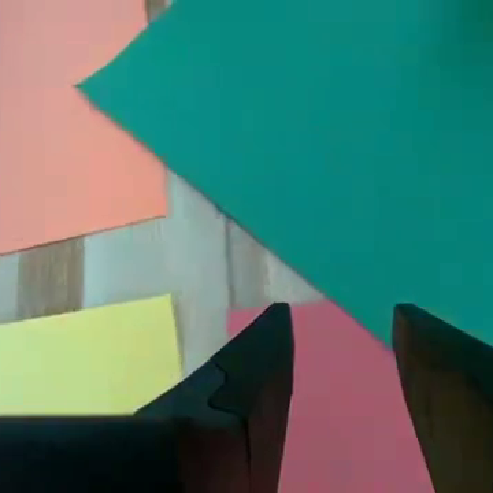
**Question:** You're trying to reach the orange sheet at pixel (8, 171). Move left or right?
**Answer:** left

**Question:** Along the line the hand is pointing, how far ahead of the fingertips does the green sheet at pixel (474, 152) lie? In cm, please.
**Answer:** 12.0

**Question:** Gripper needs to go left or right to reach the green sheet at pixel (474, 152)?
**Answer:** right

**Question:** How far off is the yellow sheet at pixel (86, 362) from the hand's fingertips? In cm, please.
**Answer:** 14.1

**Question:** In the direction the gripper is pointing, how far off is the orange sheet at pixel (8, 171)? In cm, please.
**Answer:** 13.9

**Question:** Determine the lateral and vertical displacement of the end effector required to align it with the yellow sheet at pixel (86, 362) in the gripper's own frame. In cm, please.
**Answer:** left: 10.7, then down: 6.1

